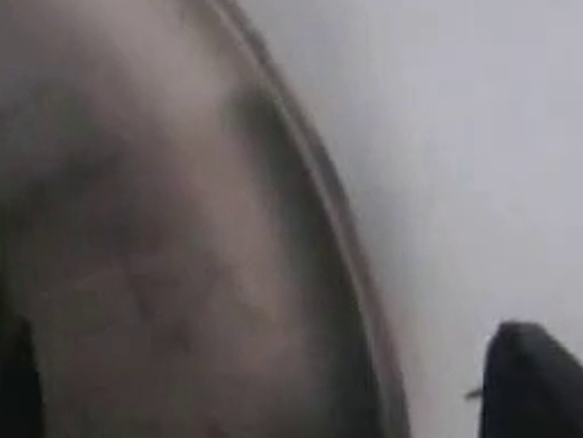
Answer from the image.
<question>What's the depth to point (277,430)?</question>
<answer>0.17 m.</answer>
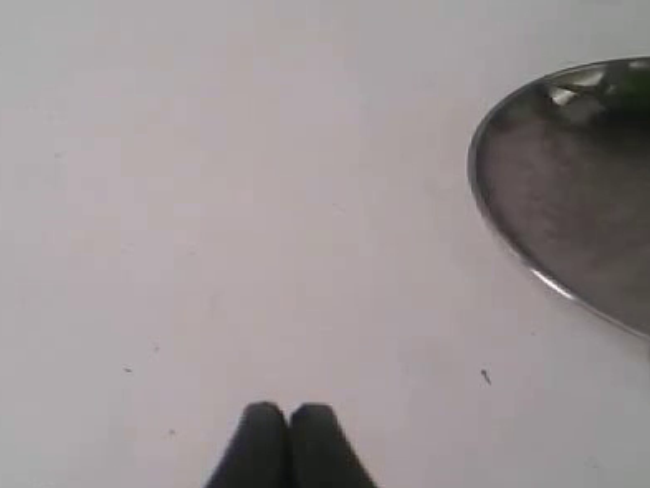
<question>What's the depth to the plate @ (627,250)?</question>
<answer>0.37 m.</answer>
